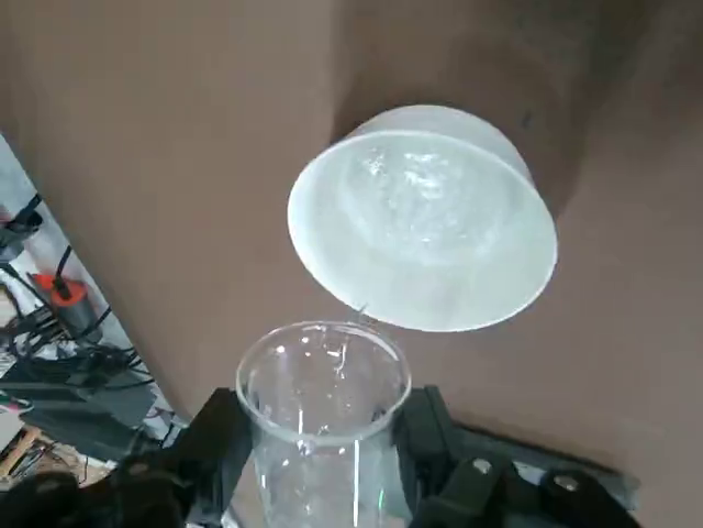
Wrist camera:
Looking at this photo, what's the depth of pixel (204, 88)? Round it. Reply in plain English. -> The depth at pixel (204, 88) is 21cm.
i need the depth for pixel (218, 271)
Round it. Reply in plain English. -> Pixel (218, 271) sits 33cm from the camera.
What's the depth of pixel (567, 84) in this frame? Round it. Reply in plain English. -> The depth at pixel (567, 84) is 16cm.
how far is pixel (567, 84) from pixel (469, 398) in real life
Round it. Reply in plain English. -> The estimated distance from pixel (567, 84) to pixel (469, 398) is 27cm.
